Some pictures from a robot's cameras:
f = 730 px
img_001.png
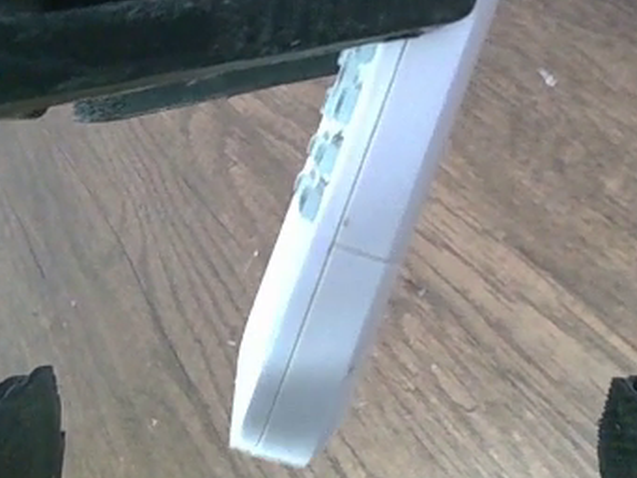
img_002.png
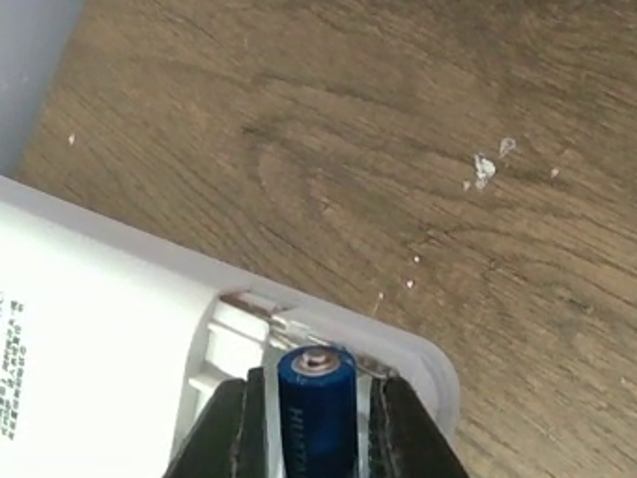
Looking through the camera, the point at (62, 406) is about 125 mm away.
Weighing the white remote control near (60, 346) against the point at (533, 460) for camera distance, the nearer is the white remote control near (60, 346).
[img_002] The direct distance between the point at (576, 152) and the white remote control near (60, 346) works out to 234 mm.
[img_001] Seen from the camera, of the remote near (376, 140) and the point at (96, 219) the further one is the point at (96, 219).
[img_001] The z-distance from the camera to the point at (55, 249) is 484 mm.
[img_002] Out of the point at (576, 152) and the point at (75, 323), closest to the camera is the point at (75, 323).
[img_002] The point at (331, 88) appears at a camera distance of 377 mm.
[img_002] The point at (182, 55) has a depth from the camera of 452 mm.
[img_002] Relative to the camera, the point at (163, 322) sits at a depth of 112 mm.
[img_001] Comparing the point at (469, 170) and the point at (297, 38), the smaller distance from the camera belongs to the point at (297, 38).
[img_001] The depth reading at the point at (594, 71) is 262 mm.
